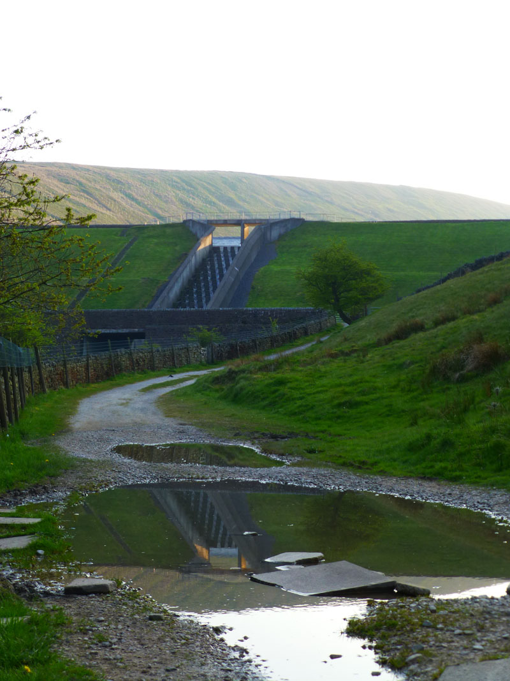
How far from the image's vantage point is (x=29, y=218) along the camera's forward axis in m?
12.3

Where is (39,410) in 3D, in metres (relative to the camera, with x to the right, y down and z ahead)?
(-8.62, 2.78, 26.75)

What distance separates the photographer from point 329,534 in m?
10.8

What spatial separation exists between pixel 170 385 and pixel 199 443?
55.6 feet

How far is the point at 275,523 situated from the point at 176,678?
5928 mm

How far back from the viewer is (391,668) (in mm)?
6074

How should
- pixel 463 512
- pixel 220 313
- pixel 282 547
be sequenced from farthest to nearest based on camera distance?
pixel 220 313
pixel 463 512
pixel 282 547

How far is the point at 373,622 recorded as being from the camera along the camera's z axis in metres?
7.00

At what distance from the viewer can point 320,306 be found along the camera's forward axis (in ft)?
193

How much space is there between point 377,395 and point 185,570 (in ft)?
44.6

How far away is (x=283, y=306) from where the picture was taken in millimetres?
68312

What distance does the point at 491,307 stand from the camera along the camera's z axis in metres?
27.1

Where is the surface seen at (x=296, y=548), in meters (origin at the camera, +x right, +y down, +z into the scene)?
(0.62, 3.12, 10.03)

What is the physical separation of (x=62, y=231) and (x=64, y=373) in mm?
24950

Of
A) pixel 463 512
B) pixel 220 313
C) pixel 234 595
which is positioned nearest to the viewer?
pixel 234 595

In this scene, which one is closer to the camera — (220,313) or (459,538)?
(459,538)

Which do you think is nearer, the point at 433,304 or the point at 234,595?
the point at 234,595

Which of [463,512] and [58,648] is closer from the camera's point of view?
[58,648]

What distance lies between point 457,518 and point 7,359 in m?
15.2

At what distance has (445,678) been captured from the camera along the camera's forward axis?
5.55 m

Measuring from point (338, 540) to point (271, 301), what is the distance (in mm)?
60052

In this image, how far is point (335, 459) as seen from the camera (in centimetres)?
1711

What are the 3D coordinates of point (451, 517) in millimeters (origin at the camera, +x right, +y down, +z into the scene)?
(3421, 3082, 11656)
